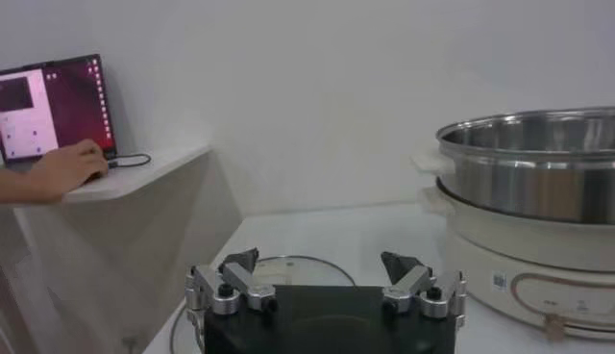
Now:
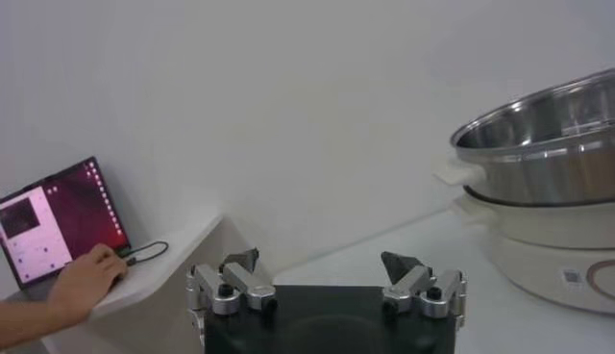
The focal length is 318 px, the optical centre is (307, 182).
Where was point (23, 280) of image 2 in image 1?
[8, 156]
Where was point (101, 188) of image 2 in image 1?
[99, 87]
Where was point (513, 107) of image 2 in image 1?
[507, 119]
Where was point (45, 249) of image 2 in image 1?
[34, 132]
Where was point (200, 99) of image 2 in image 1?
[216, 26]
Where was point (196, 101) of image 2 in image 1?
[212, 26]
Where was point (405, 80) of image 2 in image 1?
[421, 64]
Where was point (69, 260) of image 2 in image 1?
[55, 147]
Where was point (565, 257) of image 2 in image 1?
[500, 262]
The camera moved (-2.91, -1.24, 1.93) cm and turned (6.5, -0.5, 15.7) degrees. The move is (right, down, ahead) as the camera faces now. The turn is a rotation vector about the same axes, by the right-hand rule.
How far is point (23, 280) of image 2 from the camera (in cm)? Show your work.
Same point in image 1: (8, 156)
Lens distortion: small
With the camera's turn undone = (8, 156) rotated by (-6.5, 0.5, -15.7) degrees = (19, 274)
Parallax in y = 274 - 280 = -6 px, too small to triangulate
Estimated depth ≈ 83.0 cm
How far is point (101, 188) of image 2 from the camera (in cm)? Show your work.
Same point in image 1: (99, 87)
Lens distortion: small
With the camera's turn undone = (99, 87) rotated by (-6.5, 0.5, -15.7) degrees = (94, 183)
Parallax in x = 94 - 101 = -7 px, too small to triangulate
Estimated depth ≈ 78.2 cm
